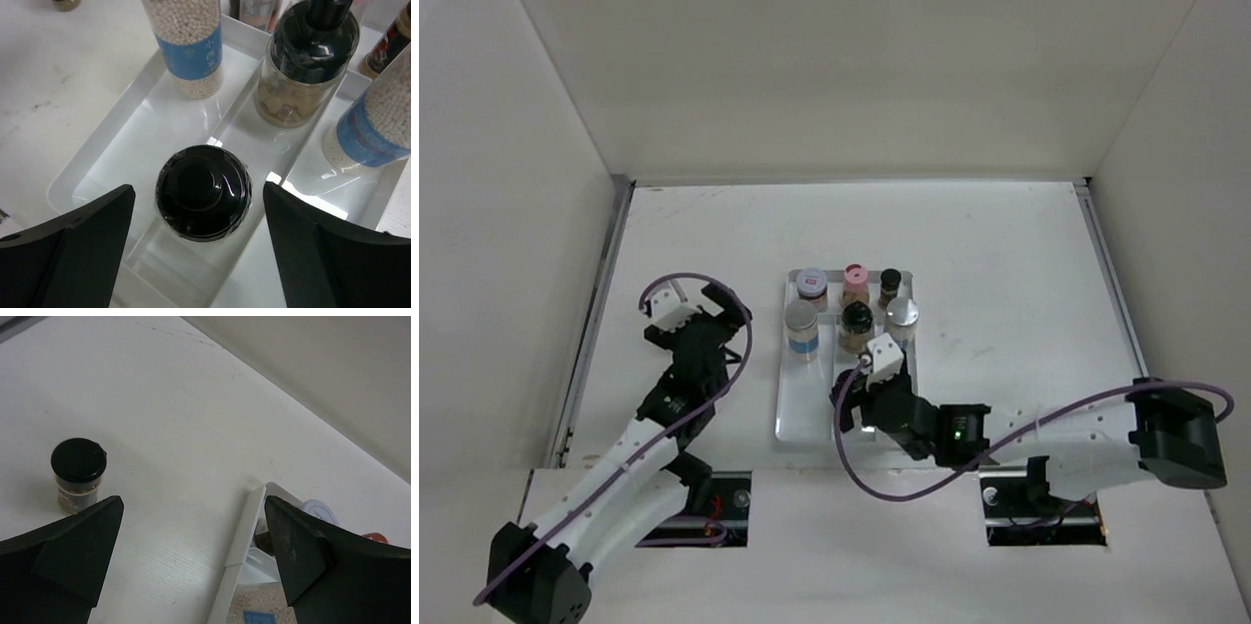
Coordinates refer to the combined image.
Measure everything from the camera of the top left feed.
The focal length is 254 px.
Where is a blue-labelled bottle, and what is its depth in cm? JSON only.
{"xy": [189, 45], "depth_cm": 20.2}
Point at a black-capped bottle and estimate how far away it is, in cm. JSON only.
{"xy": [202, 192], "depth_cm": 11.0}
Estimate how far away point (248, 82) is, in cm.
27.2
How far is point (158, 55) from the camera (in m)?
0.275
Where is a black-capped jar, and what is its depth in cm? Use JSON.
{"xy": [308, 61], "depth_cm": 16.8}
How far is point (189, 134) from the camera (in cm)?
27.6
